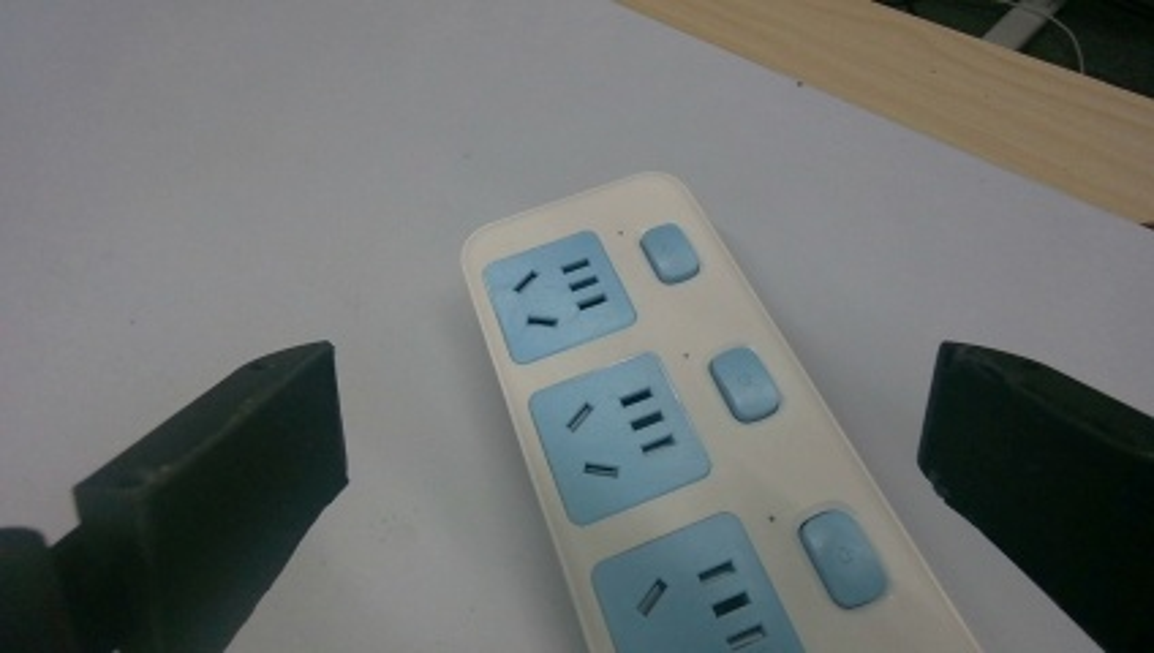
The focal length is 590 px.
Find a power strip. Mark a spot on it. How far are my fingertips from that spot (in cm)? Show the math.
Where the fingertips would meet: pixel (622, 371), depth ≈ 11.2 cm
Power strip: pixel (736, 548), depth ≈ 12.2 cm
Ahead = object depth - fingertip depth = 12.2 - 11.2 = 1.0 cm
Right of the fingertips ≈ 2.4 cm
Down from the fingertips ≈ 3.7 cm
Straight-line distance = sqrt(ahead^2 + right^2 + down^2) = sqrt(1.0^2 + 2.4^2 + 3.7^2) = 4.5 cm
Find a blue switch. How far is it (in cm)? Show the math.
Location: (670, 254)
Edges: (651, 263), (689, 244)
Apparent span = sqrt((689 - 651)^2 + (263 - 244)^2) = 42 px
True span ≈ 1.2 cm
Depth = focal length * true span / apparent span = 590 * 1.2 / 42 = 16.9 cm
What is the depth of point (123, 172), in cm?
24.1
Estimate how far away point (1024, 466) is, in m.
0.075
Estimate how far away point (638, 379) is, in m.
0.143
